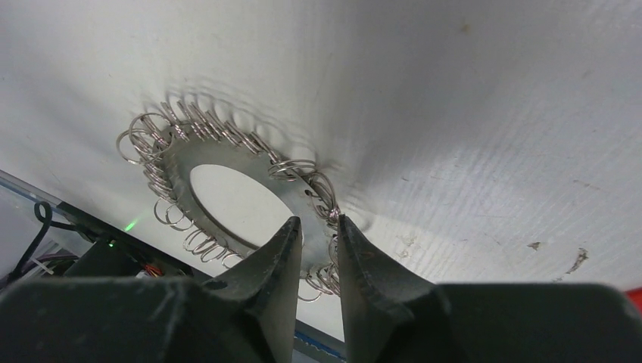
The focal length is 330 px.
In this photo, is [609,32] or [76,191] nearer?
[609,32]

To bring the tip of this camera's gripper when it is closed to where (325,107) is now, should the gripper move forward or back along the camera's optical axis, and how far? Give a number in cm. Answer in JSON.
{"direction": "back", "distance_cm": 2.0}

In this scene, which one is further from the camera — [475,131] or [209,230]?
[209,230]

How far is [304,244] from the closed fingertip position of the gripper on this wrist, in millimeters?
67

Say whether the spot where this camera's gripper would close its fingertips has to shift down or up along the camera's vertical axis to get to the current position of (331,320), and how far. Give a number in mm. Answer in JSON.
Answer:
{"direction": "down", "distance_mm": 106}

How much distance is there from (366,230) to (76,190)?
33.5 cm

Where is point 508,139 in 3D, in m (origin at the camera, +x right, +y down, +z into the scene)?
(0.061, -0.015, 0.107)

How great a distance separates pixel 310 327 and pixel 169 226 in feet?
0.569

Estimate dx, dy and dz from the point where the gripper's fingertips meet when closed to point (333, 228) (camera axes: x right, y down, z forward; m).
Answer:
(0.008, 0.007, 0.034)

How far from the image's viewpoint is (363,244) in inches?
4.10

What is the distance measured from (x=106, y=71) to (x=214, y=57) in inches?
3.23

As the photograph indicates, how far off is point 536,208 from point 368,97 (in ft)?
0.245

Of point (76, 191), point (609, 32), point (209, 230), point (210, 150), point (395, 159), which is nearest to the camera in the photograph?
point (609, 32)

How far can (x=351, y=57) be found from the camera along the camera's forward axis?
11.0 centimetres

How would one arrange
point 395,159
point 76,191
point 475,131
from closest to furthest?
point 475,131 < point 395,159 < point 76,191

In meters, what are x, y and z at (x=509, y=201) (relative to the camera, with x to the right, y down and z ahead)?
(0.072, 0.007, 0.123)

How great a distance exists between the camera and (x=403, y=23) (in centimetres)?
9.5

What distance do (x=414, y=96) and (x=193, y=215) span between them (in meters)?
0.195

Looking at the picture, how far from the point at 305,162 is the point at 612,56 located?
0.112 meters

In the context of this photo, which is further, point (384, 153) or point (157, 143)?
point (157, 143)

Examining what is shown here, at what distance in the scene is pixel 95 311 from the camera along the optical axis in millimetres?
31

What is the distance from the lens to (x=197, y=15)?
0.406ft

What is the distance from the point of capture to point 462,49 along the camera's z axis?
9.4 cm

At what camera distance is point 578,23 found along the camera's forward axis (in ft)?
0.258

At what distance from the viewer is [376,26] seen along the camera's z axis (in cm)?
9.9

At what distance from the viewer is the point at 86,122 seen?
227 millimetres

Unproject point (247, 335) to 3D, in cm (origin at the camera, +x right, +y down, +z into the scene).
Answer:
(-1.2, 2.4, 5.1)
